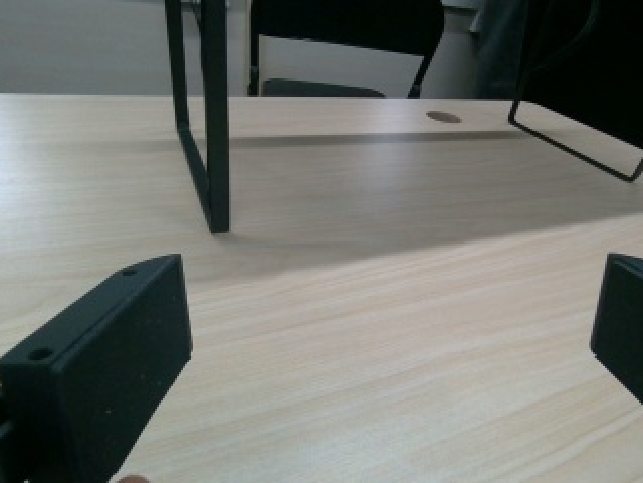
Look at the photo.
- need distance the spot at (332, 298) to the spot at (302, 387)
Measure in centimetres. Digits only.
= 6.6
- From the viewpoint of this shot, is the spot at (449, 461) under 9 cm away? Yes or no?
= no
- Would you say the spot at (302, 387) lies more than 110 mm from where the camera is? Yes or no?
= yes
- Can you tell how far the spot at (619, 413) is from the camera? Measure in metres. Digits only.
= 0.202
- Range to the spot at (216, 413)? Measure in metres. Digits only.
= 0.184
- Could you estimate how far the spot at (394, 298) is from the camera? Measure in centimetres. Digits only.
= 26.0
